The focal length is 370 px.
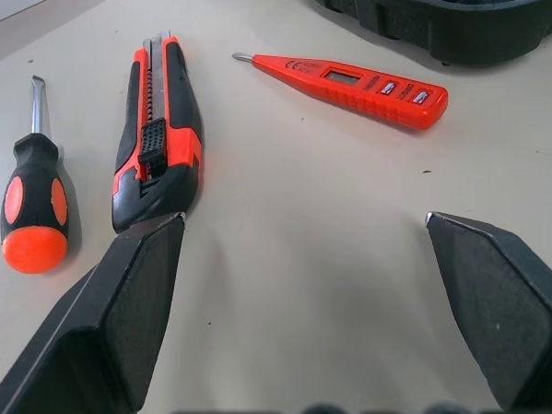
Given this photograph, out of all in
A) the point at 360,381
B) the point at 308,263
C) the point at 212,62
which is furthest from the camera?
the point at 212,62

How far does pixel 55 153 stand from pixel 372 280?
153mm

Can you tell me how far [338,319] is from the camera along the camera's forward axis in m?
0.101

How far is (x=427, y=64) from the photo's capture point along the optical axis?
6.18 inches

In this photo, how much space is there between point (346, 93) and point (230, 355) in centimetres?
10.6

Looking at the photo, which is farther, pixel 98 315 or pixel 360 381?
pixel 360 381

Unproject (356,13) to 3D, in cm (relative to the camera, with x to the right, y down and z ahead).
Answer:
(4.0, -9.7, 18.1)

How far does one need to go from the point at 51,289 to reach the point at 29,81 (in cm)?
16.0

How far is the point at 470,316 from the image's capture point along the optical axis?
0.079m

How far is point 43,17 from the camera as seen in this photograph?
0.929 ft

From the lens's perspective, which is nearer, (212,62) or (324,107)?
(324,107)

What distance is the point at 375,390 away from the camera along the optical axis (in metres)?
0.089

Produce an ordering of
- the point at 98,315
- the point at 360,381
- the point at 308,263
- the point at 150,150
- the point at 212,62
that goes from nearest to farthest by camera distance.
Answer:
the point at 98,315 → the point at 360,381 → the point at 308,263 → the point at 150,150 → the point at 212,62

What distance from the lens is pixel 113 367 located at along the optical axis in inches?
2.39

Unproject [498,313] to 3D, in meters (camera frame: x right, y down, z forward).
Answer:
(0.043, 0.021, 0.070)

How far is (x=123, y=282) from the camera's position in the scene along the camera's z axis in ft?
0.210

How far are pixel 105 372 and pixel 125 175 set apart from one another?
0.313ft

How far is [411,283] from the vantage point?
0.103m

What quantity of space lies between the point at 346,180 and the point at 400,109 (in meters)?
0.032

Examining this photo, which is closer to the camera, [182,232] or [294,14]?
[182,232]

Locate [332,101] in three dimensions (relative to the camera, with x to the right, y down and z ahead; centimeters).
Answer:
(2.4, -4.5, 15.5)

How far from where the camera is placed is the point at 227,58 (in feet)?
0.660

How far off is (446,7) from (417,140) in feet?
0.164
